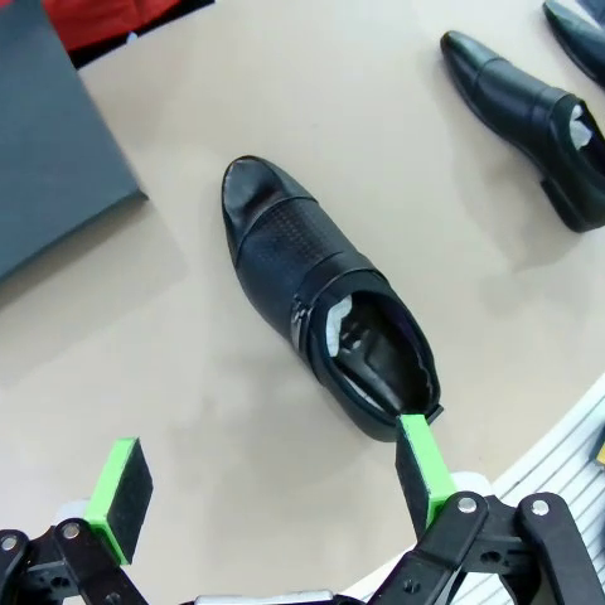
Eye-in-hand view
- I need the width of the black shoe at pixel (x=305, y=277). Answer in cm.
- approximately 8.5cm
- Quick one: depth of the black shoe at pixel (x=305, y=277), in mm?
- approximately 326mm
